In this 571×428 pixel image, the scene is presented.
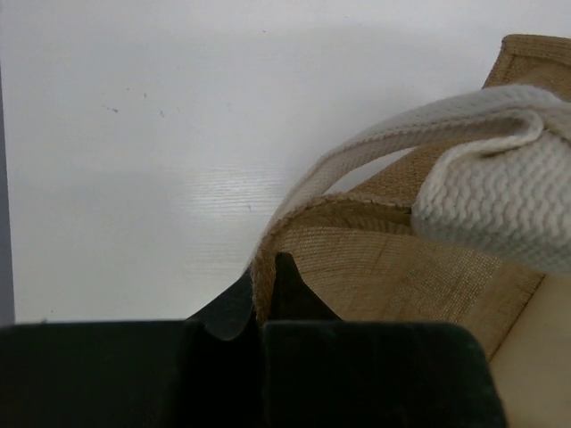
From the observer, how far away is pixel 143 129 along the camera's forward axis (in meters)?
0.39

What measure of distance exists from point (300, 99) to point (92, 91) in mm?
233

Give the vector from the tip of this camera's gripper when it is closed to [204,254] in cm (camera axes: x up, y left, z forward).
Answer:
(-2.4, 8.8, 24.5)

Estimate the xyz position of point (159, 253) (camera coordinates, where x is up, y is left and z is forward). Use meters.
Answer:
(-0.039, 0.147, 0.396)

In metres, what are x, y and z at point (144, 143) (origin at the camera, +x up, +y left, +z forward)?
(0.085, 0.160, 0.389)

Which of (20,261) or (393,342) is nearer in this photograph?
(393,342)

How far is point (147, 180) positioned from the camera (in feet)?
1.28

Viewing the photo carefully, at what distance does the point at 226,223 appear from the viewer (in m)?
0.39

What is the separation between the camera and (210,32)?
37.8 cm

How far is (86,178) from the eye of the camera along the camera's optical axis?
1.293 feet

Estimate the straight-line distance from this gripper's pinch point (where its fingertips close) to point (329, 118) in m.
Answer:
0.27

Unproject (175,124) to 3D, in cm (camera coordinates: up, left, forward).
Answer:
(10.5, 12.5, 38.6)

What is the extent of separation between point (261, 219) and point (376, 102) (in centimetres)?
17.9

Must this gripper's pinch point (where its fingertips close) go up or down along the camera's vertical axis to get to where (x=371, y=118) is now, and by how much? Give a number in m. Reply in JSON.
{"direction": "up", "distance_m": 0.126}

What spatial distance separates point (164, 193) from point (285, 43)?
0.21m

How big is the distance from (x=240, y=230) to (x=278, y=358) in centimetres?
36.0

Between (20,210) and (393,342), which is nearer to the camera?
(393,342)

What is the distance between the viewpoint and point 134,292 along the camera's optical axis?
400mm

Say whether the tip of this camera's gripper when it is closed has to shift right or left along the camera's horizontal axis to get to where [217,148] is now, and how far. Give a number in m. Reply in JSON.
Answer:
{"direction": "left", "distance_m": 0.073}

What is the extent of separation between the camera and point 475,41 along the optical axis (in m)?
0.37

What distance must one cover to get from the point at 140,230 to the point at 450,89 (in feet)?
1.23

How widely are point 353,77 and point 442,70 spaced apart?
0.315ft

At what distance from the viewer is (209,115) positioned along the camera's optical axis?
384 mm

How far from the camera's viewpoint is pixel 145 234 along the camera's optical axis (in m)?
0.40
